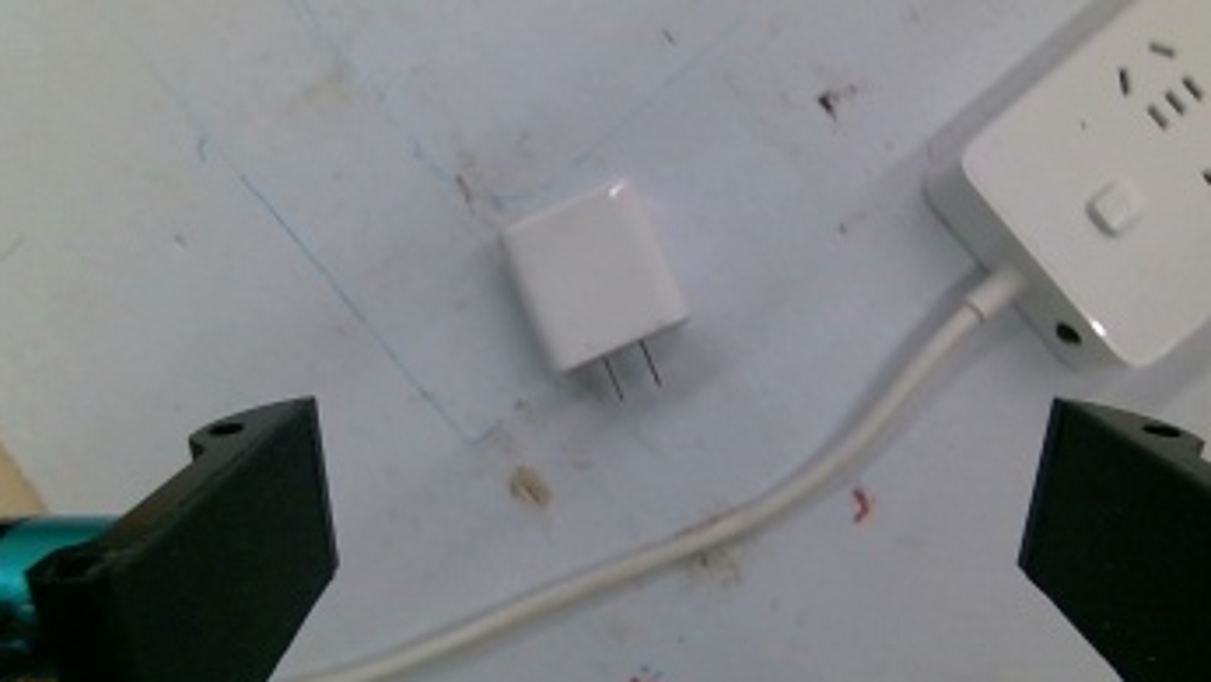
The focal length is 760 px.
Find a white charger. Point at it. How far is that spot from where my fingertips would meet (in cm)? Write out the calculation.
Where the fingertips would meet: at (674, 470), depth ≈ 11.4 cm
White charger: at (596, 274), depth ≈ 23.4 cm
Ahead = object depth - fingertip depth = 23.4 - 11.4 = 12.0 cm
Right of the fingertips ≈ -1.4 cm
Down from the fingertips ≈ -5.2 cm
Distance = sqrt(ahead^2 + right^2 + down^2) = sqrt(12.0^2 + (-1.4)^2 + (-5.2)^2) = 13.2 cm
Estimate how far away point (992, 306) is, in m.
0.237
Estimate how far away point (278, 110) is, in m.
0.263
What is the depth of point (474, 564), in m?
0.264
